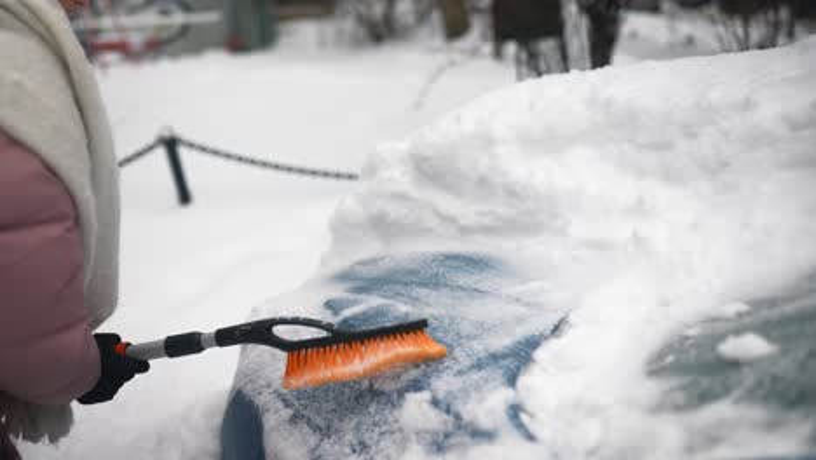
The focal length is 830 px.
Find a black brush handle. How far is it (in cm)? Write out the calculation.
Position in the image: (262, 338)
Endpoints: (122, 349), (426, 324)
Size in pixels = √((426 - 122)² + (349 - 324)²) = 305 px
Real size ≈ 50.3 cm
Distance from the camera = focal length · real size / size in pixels = 830 · 50.3 / 305 = 136.9 cm
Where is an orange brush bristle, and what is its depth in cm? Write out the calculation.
Position in the image: (358, 359)
Endpoints: (285, 373), (442, 345)
Size in pixels = √((442 - 285)² + (373 - 345)²) = 159 px
Real size ≈ 23.9 cm
Distance from the camera = focal length · real size / size in pixels = 830 · 23.9 / 159 = 124.8 cm
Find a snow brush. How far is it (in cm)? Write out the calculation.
Position in the image: (311, 352)
Endpoints: (119, 345), (447, 352)
Size in pixels = √((447 - 119)² + (352 - 345)²) = 328 px
Real size ≈ 50.0 cm
Distance from the camera = focal length · real size / size in pixels = 830 · 50.0 / 328 = 126.5 cm
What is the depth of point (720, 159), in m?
1.246
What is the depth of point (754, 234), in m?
1.156
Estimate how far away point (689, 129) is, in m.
1.294
